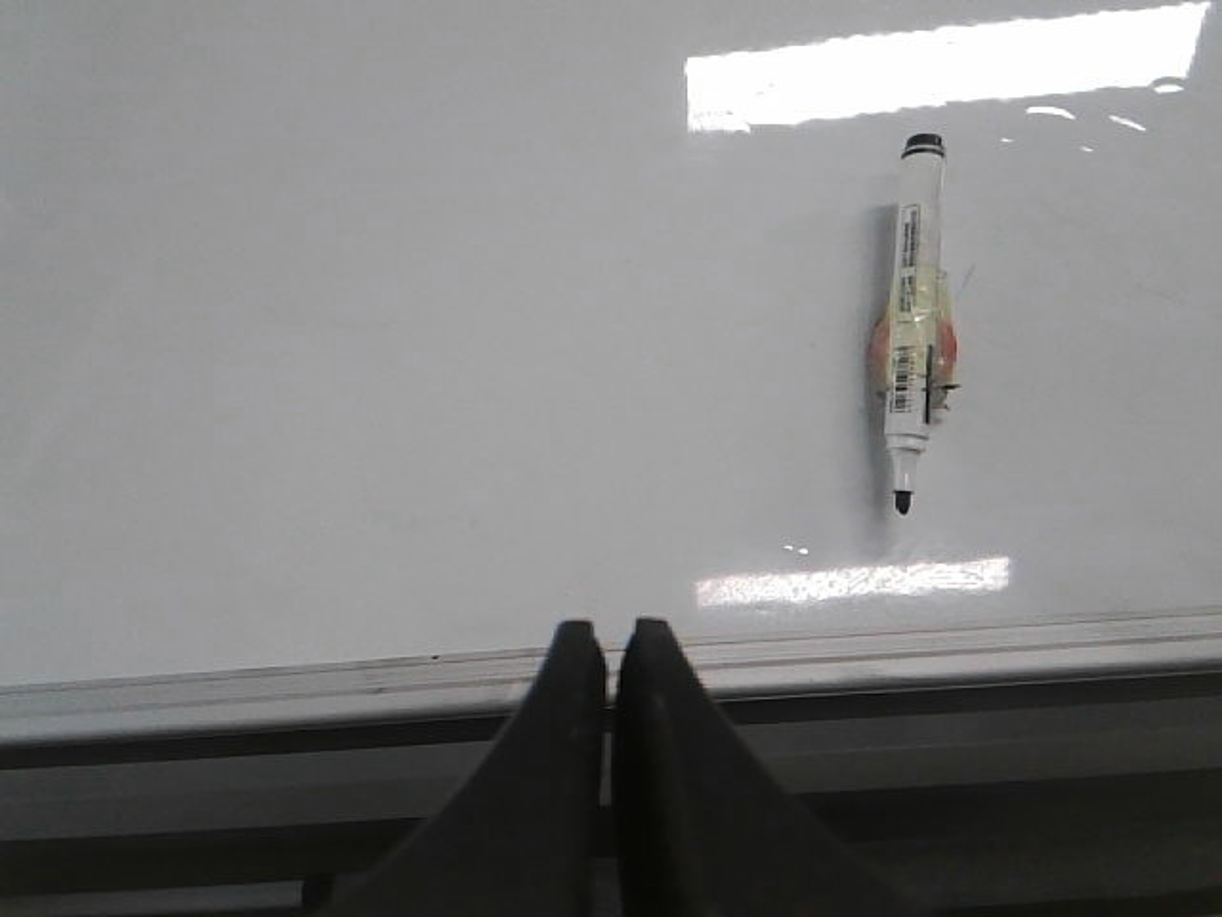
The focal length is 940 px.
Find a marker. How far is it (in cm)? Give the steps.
Position in the image: (919, 344)
Edges: (879, 323), (949, 323)
Apparent size = 949 - 879 = 70 px
Actual size: about 2.5 cm
Distance from the camera = focal length * actual size / apparent size = 940 * 2.5 / 70 = 33.6 cm
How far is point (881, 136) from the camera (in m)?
0.373
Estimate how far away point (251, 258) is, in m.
0.365
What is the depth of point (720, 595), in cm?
32.7
